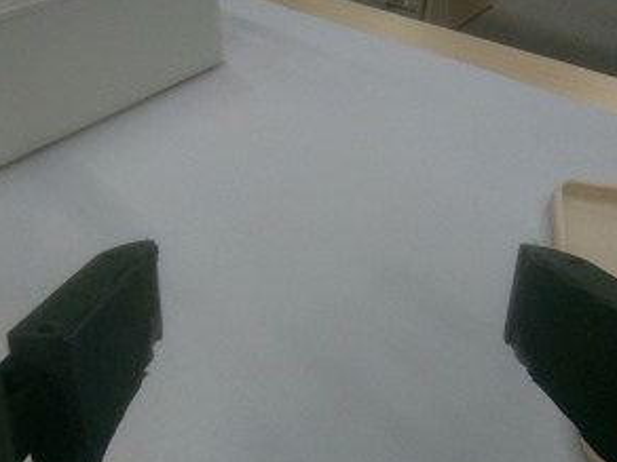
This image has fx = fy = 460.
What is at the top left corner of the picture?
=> It is a plain white box-like object, only partly in view.
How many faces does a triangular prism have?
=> Five faces
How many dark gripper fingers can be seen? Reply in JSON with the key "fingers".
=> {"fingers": 2}
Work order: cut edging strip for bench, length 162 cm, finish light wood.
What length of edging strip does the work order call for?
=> The work order calls for 162 cm of edging strip.
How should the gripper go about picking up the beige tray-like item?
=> Move to the right until its raised rim is fully in view, then grip the rim gently and keep it level while lifting.
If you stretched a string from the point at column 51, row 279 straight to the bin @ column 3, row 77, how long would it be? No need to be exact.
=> 14 centimeters
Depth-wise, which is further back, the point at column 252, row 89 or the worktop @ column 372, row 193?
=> The point at column 252, row 89
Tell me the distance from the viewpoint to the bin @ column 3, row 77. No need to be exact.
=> 28 centimeters
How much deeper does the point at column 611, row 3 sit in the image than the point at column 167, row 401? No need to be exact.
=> 187 centimeters
